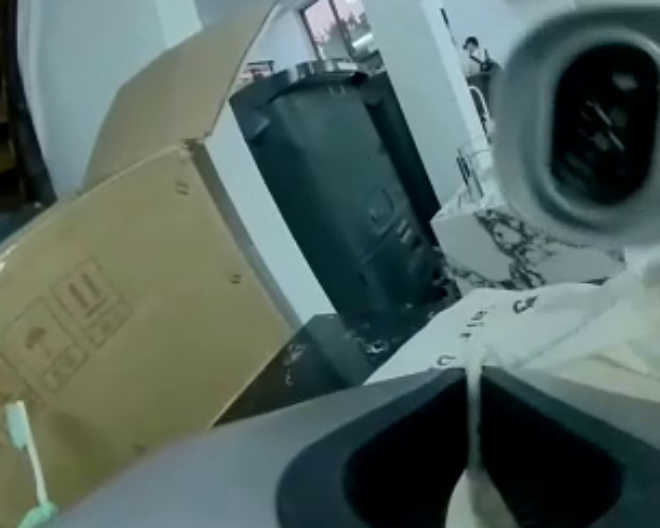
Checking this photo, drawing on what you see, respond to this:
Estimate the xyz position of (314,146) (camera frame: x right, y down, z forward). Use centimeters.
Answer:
(-5.6, -33.2, 93.5)

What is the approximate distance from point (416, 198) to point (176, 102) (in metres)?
1.15

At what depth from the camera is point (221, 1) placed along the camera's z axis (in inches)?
225.46

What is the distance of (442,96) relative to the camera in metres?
1.09

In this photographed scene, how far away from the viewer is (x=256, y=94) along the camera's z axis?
86.8cm

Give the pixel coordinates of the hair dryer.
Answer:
(617, 122)

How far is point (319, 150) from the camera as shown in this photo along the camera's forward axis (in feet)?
3.09

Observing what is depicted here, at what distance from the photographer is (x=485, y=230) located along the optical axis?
73.3 centimetres

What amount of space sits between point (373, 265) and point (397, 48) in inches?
33.24

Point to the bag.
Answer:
(630, 340)

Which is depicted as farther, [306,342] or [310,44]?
[310,44]

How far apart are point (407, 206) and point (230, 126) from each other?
73.4 centimetres

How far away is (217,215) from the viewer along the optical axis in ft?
1.38

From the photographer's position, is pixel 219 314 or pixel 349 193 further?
pixel 349 193

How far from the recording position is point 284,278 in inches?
30.31

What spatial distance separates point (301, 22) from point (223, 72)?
7980 millimetres

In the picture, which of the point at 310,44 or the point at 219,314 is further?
the point at 310,44

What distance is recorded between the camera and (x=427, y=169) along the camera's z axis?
130.5cm

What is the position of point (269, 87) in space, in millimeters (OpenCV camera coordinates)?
(-191, -464, 860)
